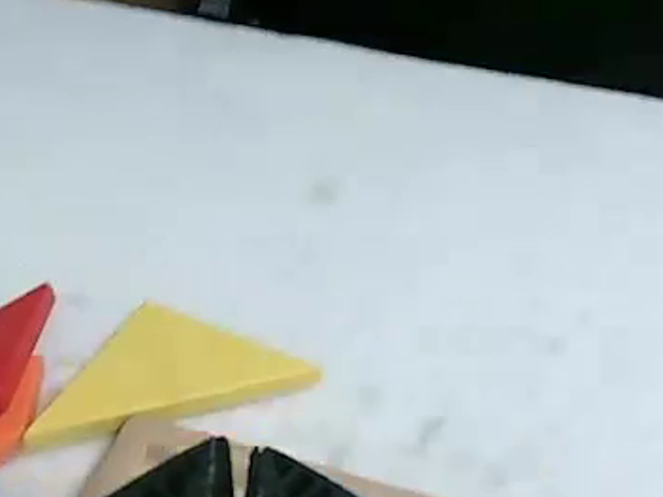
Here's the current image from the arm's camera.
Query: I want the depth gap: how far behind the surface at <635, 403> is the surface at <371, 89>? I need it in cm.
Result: 14.8 cm
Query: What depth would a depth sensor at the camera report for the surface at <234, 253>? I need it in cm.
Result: 32.6 cm
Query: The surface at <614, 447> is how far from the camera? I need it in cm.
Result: 26.3 cm
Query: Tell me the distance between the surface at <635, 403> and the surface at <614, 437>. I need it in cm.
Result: 1.7 cm
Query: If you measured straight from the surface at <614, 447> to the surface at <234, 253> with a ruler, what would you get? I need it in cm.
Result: 15.2 cm
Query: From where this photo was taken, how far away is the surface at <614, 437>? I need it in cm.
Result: 26.7 cm
